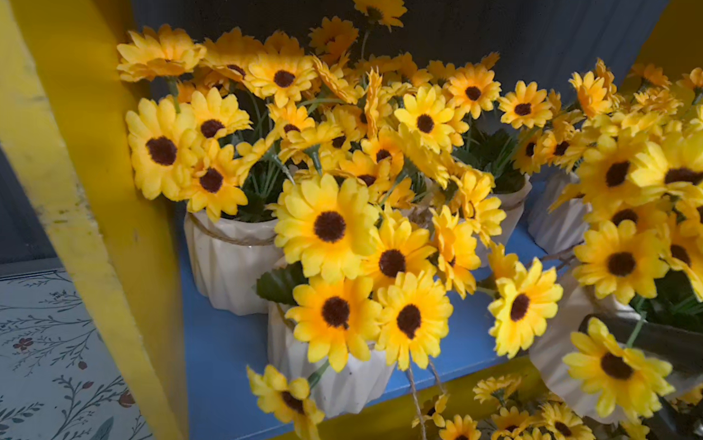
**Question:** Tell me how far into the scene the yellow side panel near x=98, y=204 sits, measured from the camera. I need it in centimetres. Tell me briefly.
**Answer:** The yellow side panel near x=98, y=204 is at a depth of 11.4 centimetres.

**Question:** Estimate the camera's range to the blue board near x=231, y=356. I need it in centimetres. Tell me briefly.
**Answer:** In this image, the depth of the blue board near x=231, y=356 is roughly 25.8 centimetres.

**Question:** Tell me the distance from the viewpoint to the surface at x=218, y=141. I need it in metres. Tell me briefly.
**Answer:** Relative to the camera, the surface at x=218, y=141 sits at a depth of 0.198 metres.

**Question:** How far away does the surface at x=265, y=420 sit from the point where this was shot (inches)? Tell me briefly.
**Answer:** Measured from the camera, the surface at x=265, y=420 is 9.0 inches away.

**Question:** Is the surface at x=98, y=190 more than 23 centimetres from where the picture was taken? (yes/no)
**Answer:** No.

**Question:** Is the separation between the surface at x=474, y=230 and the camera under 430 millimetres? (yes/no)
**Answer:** Yes.

